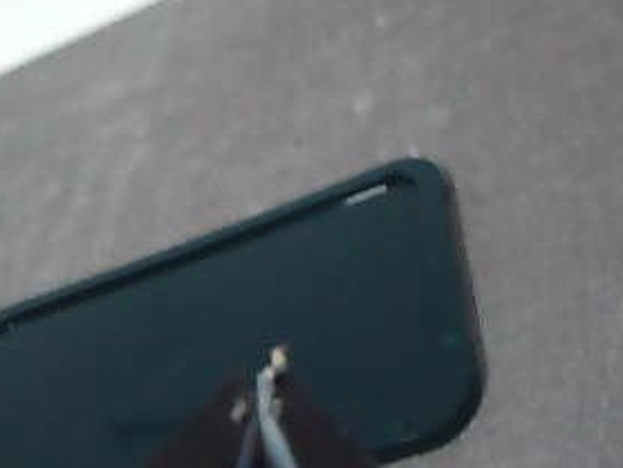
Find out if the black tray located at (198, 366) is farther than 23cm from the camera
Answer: Yep
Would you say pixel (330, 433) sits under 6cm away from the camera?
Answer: Nope
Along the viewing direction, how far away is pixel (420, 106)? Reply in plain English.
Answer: 51.6cm from the camera.
